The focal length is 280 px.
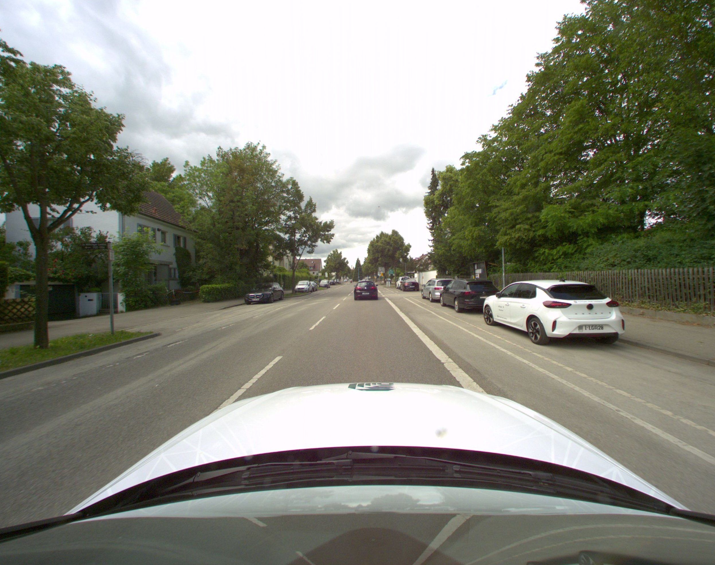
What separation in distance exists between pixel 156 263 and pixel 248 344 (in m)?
18.7

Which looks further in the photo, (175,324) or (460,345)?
(175,324)

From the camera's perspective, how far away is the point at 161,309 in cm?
1611

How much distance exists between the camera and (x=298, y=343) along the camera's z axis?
6.85 meters

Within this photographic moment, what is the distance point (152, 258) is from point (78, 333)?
15.1 metres

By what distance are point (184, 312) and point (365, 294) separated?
10.7 m

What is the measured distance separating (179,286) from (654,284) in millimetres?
30990

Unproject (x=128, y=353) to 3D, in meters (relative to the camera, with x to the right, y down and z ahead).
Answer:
(-5.22, 1.60, 6.58)

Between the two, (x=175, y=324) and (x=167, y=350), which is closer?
(x=167, y=350)

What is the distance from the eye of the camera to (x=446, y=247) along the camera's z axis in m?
28.2

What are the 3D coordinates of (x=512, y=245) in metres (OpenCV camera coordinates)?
(8.40, -1.99, 14.68)

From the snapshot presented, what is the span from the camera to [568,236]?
41.5 ft

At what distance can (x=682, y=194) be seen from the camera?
7691mm

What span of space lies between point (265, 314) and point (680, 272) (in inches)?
574

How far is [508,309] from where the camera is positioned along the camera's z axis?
297 inches

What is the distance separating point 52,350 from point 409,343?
329 inches

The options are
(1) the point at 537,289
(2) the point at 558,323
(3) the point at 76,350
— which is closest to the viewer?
(2) the point at 558,323

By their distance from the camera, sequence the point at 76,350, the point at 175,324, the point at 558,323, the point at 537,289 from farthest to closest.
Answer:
1. the point at 175,324
2. the point at 76,350
3. the point at 537,289
4. the point at 558,323

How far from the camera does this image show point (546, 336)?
6038 mm

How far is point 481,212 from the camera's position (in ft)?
66.0

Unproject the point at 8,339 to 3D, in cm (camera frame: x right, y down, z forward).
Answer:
(-1003, 162, 841)

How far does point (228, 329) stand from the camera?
30.9 feet
